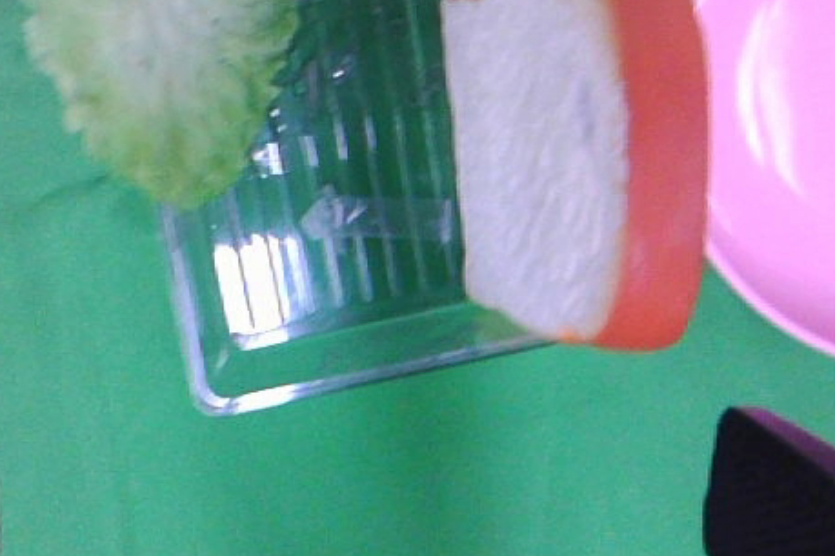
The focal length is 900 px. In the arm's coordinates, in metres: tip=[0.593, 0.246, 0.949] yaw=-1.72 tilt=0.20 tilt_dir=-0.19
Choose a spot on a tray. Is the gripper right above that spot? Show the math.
Tray: pixel (319, 277)
Spot straight below the gripper: (333, 231)
Gap right in the image ≈ -0.005 m
Gap up in the image ≈ -0.017 m
Image right, in the arm's axes = (cos(yaw), sin(yaw)) = (cos(-1.72), sin(-1.72)) = (-0.149, -0.989)
Image up, in the arm's axes = (-sin(yaw), cos(yaw)) = (0.989, -0.149)
Move = gap right * image right + gap up * image up = -0.005 * (-0.149, -0.989) + (-0.017) * (0.989, -0.149) = (-0.016, 0.007) m
Goal = tip + move = (0.593, 0.246) + (-0.016, 0.007) = (0.577, 0.253) m
Distance to move = sqrt((-0.016)^2 + 0.007^2) = 0.017 m
Lined up (within 0.02 m)? 0.017 < 0.02, so yes
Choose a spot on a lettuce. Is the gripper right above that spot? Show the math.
Lettuce: pixel (160, 26)
Spot straight below the gripper: (333, 231)
Gap right in the image ≈ -0.057 m
Gap up in the image ≈ 0.070 m
Image right, in the arm's axes = (cos(yaw), sin(yaw)) = (cos(-1.72), sin(-1.72)) = (-0.149, -0.989)
Image up, in the arm's axes = (-sin(yaw), cos(yaw)) = (0.989, -0.149)
Move = gap right * image right + gap up * image up = -0.057 * (-0.149, -0.989) + 0.070 * (0.989, -0.149) = (0.078, 0.046) m
Goal = tip + move = (0.593, 0.246) + (0.078, 0.046) = (0.671, 0.292) m
Distance to move = sqrt(0.078^2 + 0.046^2) = 0.091 m
Lined up (within 0.02 m)? 0.091 >= 0.02, so no
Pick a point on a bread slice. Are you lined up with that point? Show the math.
Bread slice: pixel (573, 55)
Spot straight below the gripper: (333, 231)
Gap right in the image ≈ 0.053 m
Gap up in the image ≈ 0.060 m
Image right, in the arm's axes = (cos(yaw), sin(yaw)) = (cos(-1.72), sin(-1.72)) = (-0.149, -0.989)
Image up, in the arm's axes = (-sin(yaw), cos(yaw)) = (0.989, -0.149)
Move = gap right * image right + gap up * image up = 0.053 * (-0.149, -0.989) + 0.060 * (0.989, -0.149) = (0.051, -0.061) m
Goal = tip + move = (0.593, 0.246) + (0.051, -0.061) = (0.644, 0.185) m
Distance to move = sqrt(0.051^2 + (-0.061)^2) = 0.080 m
Lined up (within 0.02 m)? 0.080 >= 0.02, so no
